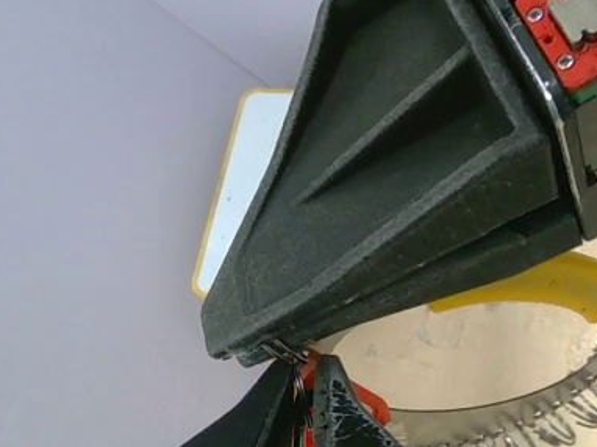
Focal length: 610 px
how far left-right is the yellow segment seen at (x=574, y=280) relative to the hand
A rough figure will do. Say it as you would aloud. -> seven centimetres to the right
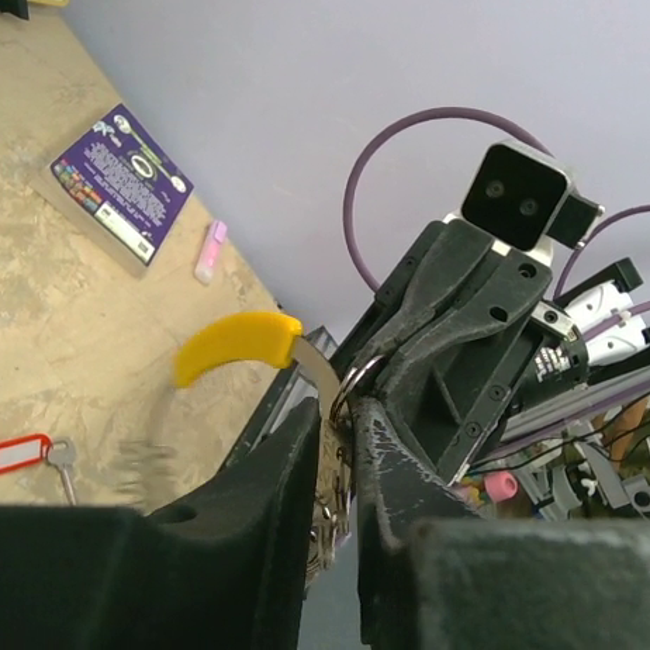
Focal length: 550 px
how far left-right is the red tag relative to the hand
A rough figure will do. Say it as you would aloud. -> twenty-three centimetres to the left
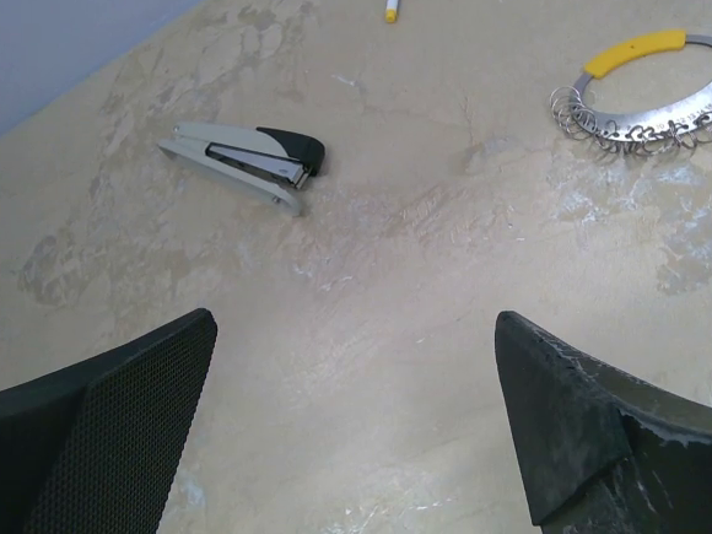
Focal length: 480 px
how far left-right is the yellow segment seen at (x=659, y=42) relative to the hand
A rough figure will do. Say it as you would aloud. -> twenty-three centimetres to the right
